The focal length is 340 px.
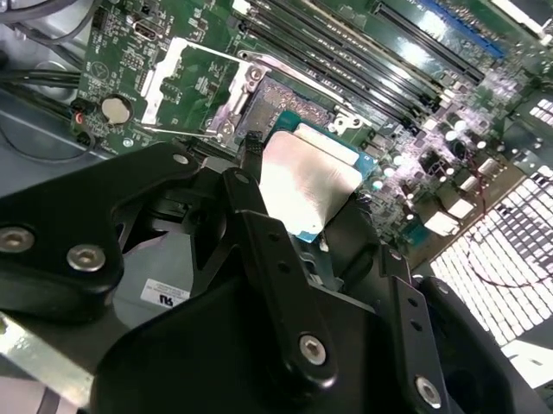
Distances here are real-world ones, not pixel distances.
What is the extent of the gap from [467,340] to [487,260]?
179 mm

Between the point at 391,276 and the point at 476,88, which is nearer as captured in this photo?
the point at 391,276

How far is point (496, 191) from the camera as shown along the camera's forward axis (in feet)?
0.846

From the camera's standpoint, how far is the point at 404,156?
0.273 metres

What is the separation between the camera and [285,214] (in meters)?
0.156

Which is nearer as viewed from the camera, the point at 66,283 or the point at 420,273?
the point at 66,283

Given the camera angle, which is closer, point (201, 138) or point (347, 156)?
point (347, 156)

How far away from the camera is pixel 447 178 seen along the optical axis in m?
0.285

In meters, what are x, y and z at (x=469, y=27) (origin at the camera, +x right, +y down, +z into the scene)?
(0.118, -0.108, 0.206)

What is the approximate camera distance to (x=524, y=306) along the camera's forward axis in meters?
0.206

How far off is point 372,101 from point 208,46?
0.396 ft

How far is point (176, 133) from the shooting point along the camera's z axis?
0.870 ft

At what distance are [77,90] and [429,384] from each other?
27.9cm

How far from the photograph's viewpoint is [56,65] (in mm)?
254

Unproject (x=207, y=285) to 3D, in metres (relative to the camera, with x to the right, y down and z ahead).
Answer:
(-0.018, 0.022, 0.094)

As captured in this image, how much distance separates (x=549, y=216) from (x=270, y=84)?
20.1 centimetres

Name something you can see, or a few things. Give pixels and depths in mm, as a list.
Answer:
- cpu cover (232,96): 242 mm

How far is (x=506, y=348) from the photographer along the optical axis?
0.639 ft
